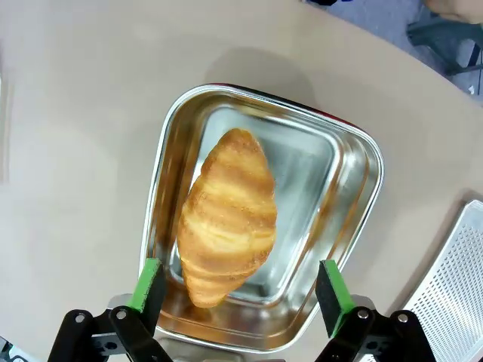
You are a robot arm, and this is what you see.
| the croissant at [226, 216] width | 6.6 centimeters |
| the croissant at [226, 216] distance from lens | 16.7 centimeters |
